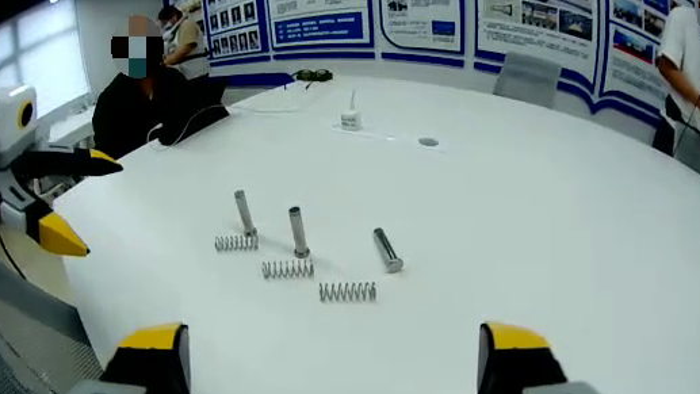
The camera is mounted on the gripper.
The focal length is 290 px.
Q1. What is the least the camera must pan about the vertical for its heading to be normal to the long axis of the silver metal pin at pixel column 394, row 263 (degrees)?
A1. 80

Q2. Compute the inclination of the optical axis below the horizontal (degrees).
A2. 34

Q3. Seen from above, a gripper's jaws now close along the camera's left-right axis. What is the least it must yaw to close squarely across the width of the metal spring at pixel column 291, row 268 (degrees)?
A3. 87

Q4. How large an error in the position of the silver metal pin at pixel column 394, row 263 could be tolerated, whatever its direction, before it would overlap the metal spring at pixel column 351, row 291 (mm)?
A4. 24

